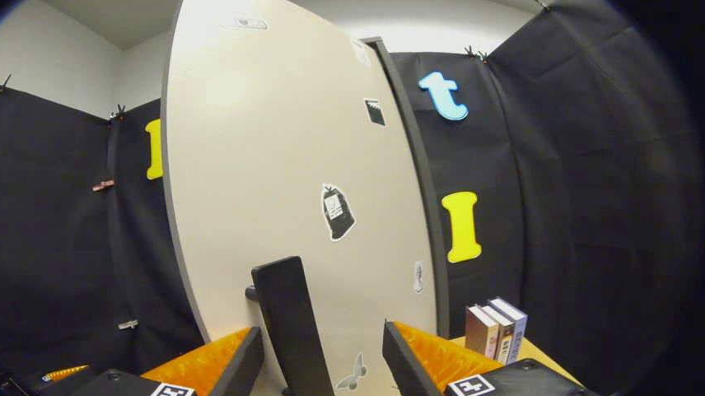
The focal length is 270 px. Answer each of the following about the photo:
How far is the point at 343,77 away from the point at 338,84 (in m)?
0.022

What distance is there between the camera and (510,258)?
0.939 metres

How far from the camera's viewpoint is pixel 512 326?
44.0 centimetres

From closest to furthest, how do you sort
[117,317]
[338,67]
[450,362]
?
1. [450,362]
2. [338,67]
3. [117,317]

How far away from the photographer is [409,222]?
32.1 centimetres

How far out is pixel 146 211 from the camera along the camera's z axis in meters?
0.782

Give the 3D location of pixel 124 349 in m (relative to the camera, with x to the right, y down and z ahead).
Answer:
(-0.967, 0.762, 0.640)

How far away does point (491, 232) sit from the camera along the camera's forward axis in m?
0.946

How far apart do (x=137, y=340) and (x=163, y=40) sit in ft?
5.616

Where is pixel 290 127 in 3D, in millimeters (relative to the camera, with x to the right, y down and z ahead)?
(-44, -59, 182)

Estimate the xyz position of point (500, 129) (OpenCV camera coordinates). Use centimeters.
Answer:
(64.2, -33.0, 97.5)

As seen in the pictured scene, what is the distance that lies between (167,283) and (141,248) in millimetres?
192

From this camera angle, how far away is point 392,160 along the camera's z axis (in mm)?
317

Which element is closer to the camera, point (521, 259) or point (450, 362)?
point (450, 362)

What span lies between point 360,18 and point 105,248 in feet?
5.934

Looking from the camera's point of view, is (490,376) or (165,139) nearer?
(490,376)

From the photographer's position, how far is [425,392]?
6.8 centimetres

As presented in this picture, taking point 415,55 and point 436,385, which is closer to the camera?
point 436,385

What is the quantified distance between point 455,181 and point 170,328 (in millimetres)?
1316

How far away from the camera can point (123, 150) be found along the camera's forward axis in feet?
2.557

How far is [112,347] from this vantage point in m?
0.609

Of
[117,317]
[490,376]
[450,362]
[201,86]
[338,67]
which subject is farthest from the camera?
[117,317]

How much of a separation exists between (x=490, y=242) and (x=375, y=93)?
0.879 metres
